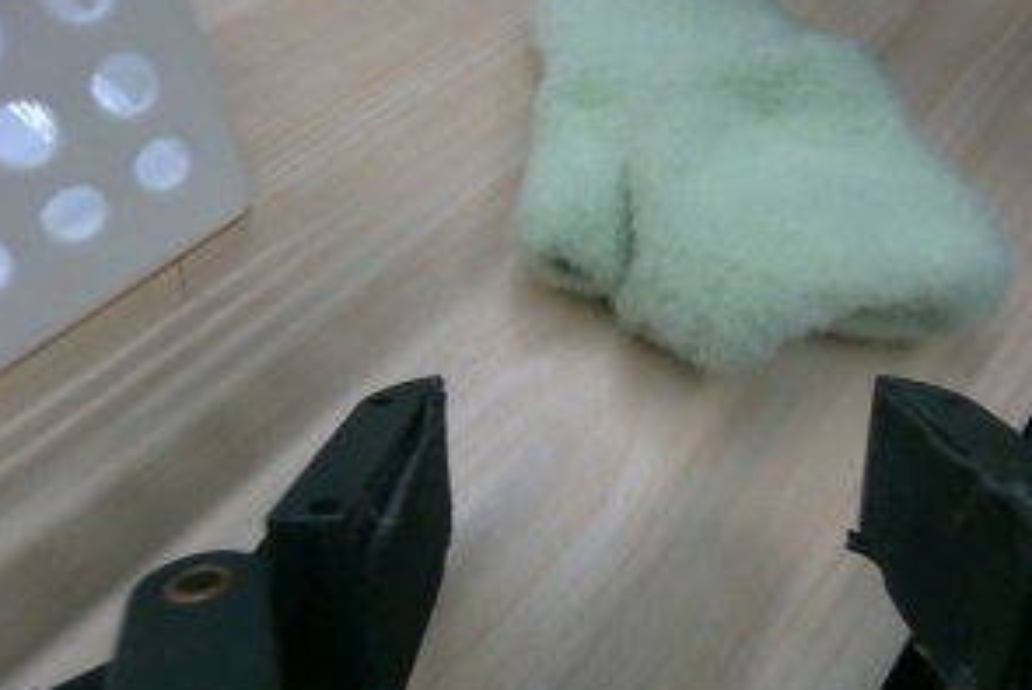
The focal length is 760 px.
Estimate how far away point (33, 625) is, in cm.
10.4
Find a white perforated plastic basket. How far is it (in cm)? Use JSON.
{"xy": [50, 173], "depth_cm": 10.7}
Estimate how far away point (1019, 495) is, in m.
0.068
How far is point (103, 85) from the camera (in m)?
0.105
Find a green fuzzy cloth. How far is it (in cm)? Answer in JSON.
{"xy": [743, 204], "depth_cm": 13.4}
